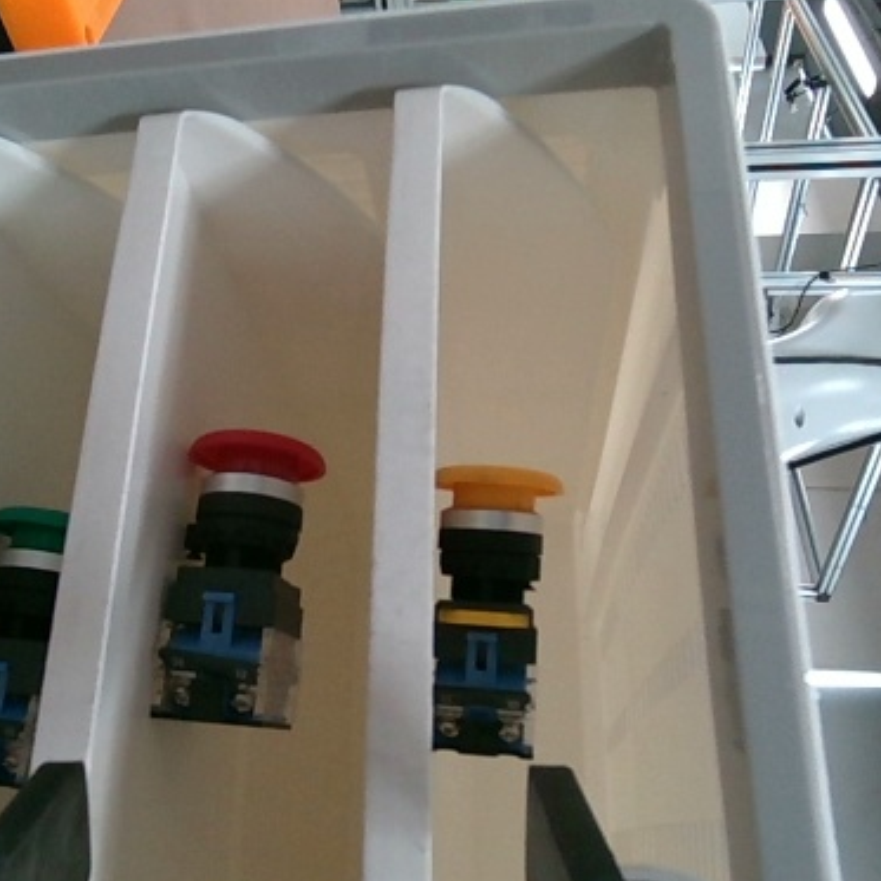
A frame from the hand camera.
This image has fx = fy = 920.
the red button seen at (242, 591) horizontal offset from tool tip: Left 21 millimeters.
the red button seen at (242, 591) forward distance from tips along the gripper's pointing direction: 77 millimeters.
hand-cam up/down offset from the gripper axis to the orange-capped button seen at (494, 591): Up 24 millimeters.
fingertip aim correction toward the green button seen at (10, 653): Left 87 millimeters, then up 8 millimeters.
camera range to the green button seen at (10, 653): 251 millimeters.
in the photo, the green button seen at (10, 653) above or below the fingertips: Above.
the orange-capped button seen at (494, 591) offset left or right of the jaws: Right 46 millimeters.
